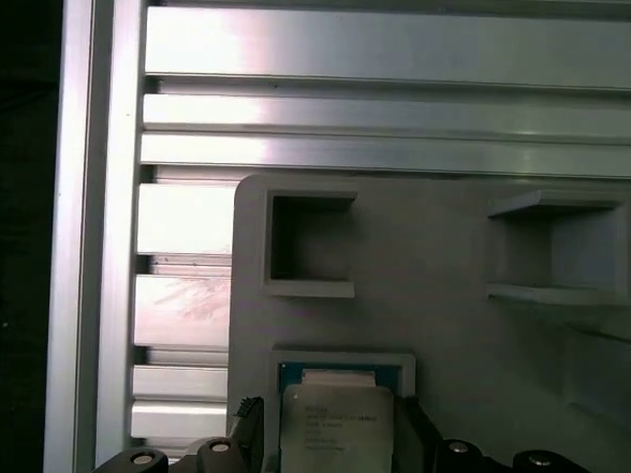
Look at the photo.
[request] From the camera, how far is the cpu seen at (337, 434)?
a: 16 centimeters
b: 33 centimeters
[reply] a
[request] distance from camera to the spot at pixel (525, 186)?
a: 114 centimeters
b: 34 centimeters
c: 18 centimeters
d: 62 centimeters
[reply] c
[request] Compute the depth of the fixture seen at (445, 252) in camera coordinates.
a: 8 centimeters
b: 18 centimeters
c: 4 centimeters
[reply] b
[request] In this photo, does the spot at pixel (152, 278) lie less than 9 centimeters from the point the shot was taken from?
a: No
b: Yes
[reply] a
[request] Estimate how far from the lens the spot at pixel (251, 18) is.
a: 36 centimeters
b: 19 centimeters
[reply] b
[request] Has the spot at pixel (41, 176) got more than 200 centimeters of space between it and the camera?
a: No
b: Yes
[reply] a
